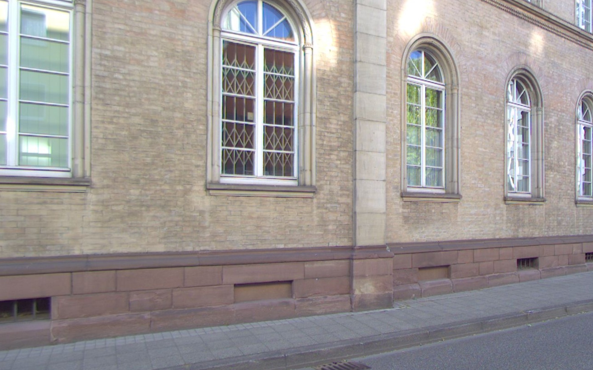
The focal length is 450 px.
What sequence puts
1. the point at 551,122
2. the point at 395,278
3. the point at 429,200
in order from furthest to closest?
the point at 551,122
the point at 429,200
the point at 395,278

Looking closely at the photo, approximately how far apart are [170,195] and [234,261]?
116cm

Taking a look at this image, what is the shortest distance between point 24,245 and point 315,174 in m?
3.63

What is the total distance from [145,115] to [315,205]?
2520mm

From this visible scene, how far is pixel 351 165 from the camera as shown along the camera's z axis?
694 cm

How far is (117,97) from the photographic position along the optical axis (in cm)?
583

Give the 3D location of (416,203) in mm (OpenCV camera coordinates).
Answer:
(2145, 314, 7883)

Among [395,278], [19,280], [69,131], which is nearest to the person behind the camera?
[19,280]

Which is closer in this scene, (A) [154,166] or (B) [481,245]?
(A) [154,166]

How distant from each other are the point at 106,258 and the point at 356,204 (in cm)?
342

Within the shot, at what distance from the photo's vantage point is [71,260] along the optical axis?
5.55 meters

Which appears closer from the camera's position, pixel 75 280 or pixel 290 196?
pixel 75 280

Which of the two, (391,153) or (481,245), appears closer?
(391,153)

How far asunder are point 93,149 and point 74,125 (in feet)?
1.07

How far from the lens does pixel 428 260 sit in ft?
25.7

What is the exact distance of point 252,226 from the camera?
6380 mm

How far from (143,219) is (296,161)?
224cm

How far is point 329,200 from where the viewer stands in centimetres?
678

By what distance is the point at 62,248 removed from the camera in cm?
561

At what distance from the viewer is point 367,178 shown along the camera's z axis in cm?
696

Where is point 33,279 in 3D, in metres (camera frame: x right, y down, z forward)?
(-2.87, 1.01, 5.37)

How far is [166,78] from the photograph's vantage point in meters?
6.04

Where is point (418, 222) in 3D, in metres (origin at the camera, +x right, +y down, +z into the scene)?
(2.20, 0.65, 7.92)
